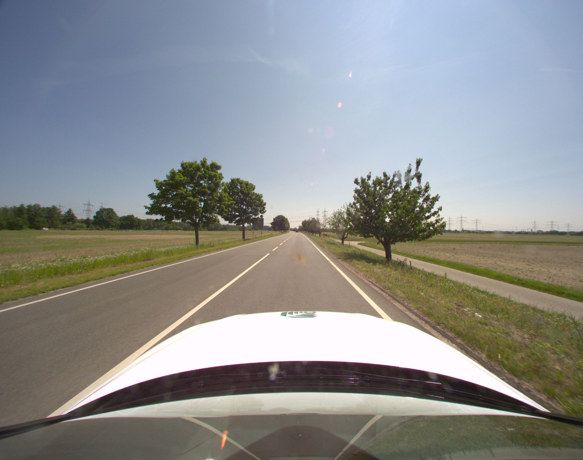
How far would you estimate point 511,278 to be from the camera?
1167 centimetres

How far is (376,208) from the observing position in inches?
512

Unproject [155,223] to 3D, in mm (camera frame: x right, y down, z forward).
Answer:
(-12895, -502, 20053)

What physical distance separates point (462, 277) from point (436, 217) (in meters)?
4.03

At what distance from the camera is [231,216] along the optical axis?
36080 millimetres

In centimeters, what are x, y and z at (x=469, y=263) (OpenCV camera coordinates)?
(1399, 280, 1757)

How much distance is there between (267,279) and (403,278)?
4.53 metres

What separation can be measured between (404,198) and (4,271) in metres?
16.4

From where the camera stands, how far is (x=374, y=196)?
13.4 m

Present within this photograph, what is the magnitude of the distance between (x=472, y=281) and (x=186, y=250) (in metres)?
17.7

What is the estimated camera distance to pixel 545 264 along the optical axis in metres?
17.2

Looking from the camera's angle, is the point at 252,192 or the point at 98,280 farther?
the point at 252,192

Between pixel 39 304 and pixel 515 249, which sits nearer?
pixel 39 304

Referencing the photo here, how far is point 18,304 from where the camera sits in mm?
4653

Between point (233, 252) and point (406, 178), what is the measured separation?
12061 mm

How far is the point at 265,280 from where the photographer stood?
6616mm

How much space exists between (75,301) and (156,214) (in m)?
17.0

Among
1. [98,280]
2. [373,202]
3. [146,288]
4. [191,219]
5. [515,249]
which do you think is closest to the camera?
[146,288]

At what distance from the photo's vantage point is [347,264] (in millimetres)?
9551

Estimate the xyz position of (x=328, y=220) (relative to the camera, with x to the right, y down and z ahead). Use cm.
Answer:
(462, -116, 3059)

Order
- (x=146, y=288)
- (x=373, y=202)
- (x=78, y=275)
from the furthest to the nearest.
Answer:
(x=373, y=202) → (x=78, y=275) → (x=146, y=288)

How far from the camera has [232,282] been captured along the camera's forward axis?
642cm

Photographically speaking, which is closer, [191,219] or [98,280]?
[98,280]
